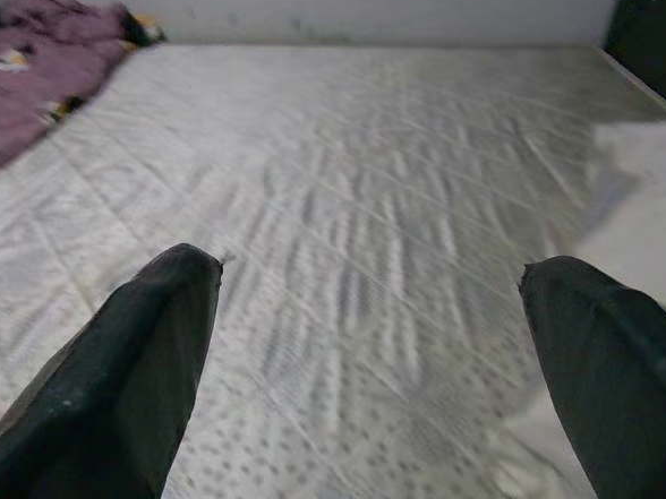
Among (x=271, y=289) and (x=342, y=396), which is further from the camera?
(x=271, y=289)

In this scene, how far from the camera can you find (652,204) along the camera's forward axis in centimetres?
45.4

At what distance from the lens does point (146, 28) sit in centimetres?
128.7

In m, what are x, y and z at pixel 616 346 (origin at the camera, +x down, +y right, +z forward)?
(0.015, 0.044, 0.070)

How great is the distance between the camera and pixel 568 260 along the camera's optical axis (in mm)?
94

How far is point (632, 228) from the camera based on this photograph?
44.1cm

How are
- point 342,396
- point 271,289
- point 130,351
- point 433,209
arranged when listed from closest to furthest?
1. point 130,351
2. point 342,396
3. point 271,289
4. point 433,209

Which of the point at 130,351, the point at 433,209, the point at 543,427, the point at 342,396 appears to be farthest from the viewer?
the point at 433,209

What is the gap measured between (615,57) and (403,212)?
865 mm

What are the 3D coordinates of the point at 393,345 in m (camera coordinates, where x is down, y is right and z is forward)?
(0.103, 0.064, 0.487)

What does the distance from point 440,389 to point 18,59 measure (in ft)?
4.057

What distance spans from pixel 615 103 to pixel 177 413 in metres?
1.119

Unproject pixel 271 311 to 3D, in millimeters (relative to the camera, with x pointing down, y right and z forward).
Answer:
(72, -71, 526)

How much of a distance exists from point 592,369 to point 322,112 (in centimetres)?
91.3

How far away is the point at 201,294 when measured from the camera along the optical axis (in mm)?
89

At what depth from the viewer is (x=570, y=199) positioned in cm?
69.2

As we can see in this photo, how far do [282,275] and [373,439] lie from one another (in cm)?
23.6

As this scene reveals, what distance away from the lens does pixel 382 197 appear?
27.63 inches

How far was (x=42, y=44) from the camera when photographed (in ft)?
3.878

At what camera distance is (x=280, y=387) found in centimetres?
44.8

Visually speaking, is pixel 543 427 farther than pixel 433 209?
No

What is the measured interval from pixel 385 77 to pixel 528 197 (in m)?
0.540
